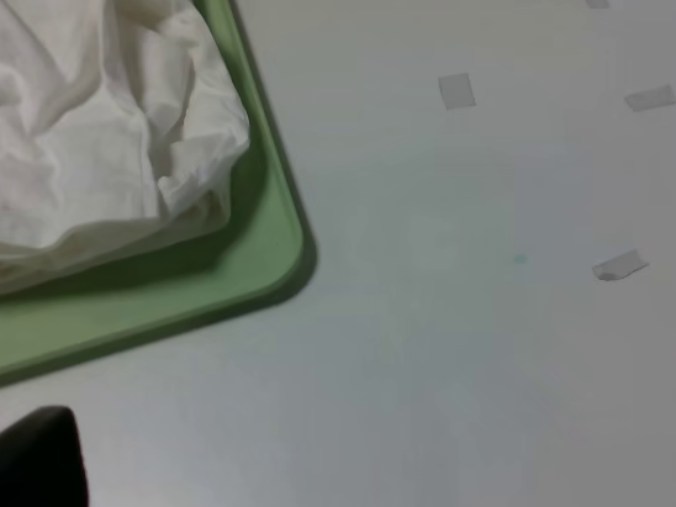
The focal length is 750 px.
- Of the two, the point at (173, 457) and the tray at pixel (263, 233), which is closest to the camera?
(A) the tray at pixel (263, 233)
(B) the point at (173, 457)
- B
- Need depth of the shirt at pixel (79, 119) from the camera.
(A) 43.5 centimeters
(B) 13.9 centimeters
(C) 7.9 centimeters
(D) 24.6 centimeters
- A
- I'm checking: the point at (165, 366) further than 20 centimeters from the camera?
(A) No
(B) Yes
- B
- How far from the camera would you say the point at (511, 424) is?
(A) 36.1 centimeters
(B) 17.7 centimeters
(C) 74.0 centimeters
(D) 151.4 centimeters
- A
